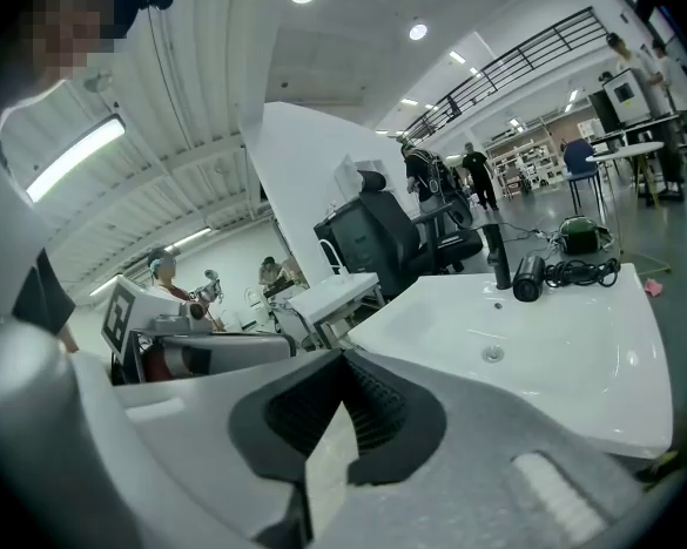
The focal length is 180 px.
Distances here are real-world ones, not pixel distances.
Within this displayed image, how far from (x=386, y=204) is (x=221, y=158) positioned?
7.738 ft

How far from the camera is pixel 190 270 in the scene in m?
3.379

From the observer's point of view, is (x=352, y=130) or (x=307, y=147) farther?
(x=352, y=130)

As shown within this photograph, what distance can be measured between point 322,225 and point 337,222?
18.5 centimetres

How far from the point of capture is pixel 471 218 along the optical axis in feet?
5.296

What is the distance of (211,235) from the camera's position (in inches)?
138.60

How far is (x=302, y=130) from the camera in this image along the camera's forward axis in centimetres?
215.3

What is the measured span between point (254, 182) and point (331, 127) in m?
1.651

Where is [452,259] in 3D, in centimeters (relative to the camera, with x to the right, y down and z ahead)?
(64.3, -8.0, 94.5)

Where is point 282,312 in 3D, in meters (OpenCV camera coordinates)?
(-0.627, 0.397, 1.759)

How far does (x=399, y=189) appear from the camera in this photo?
2.904 meters

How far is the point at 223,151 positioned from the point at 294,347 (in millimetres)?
2534

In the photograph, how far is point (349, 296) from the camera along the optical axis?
0.982 meters

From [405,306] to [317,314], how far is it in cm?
47.3

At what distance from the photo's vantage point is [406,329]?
0.523m

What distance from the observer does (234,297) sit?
150.62 inches

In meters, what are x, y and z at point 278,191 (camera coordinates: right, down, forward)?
(-0.656, -0.832, 1.621)

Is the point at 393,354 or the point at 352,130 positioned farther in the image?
the point at 352,130

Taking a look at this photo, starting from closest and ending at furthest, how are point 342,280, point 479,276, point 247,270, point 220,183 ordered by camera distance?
point 479,276 < point 342,280 < point 220,183 < point 247,270

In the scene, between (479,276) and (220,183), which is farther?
(220,183)

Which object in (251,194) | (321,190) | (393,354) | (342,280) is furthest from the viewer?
(251,194)

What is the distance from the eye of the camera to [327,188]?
6.774ft

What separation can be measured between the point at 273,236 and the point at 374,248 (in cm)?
342.0
